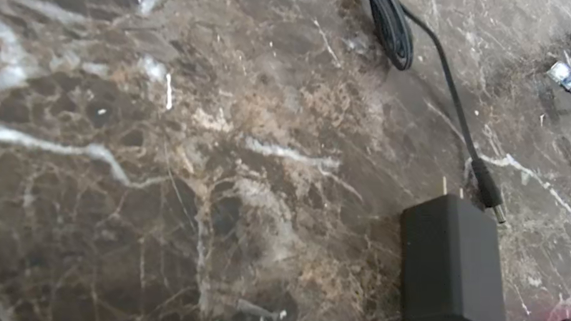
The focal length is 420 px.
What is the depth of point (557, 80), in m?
0.35
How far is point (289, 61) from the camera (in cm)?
17.9
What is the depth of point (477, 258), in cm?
16.8
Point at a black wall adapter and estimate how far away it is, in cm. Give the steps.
Pixel: (451, 291)
Endpoints: (402, 268), (499, 265)
Size in the image = sqrt((499 - 402)^2 + (268 - 265)^2) = 97 px
True size: about 3.9 cm
Distance from the camera = focal length * true size / size in the image = 420 * 3.9 / 97 = 16.9 cm
